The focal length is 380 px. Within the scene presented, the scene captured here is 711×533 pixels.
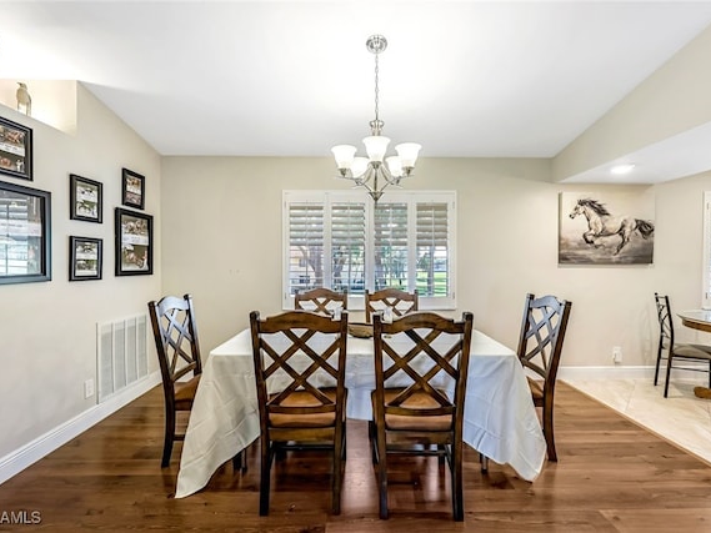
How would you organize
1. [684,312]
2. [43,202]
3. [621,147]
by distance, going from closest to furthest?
[43,202] < [621,147] < [684,312]

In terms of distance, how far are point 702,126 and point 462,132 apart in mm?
1735

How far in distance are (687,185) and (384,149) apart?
384 cm

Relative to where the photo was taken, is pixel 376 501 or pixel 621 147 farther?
pixel 621 147

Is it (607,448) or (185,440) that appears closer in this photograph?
(185,440)

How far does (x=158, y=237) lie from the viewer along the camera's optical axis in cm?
406

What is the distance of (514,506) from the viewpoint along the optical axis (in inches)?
80.4

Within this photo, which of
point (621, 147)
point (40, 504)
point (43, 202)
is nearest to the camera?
point (40, 504)

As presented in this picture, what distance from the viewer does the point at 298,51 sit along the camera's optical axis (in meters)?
2.63

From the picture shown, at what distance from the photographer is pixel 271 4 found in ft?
7.47

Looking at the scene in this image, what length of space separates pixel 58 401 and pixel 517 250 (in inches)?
169

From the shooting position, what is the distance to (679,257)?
4170 mm

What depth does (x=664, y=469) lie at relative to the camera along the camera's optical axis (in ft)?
7.80

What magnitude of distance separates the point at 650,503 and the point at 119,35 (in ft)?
13.7

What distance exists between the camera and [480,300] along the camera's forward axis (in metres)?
4.18

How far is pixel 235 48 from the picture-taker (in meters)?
2.60

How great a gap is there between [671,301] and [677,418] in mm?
1557

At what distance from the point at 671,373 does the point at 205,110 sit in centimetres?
546

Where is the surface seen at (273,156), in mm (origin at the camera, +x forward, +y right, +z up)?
(4123, -885, 1180)

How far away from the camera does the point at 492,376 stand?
2.18 meters

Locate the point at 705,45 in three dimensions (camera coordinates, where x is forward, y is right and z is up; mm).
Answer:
(2400, 2179, 1378)

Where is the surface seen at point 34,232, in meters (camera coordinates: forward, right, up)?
(2.50, -2.09, 0.22)

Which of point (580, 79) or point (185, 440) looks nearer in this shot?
point (185, 440)
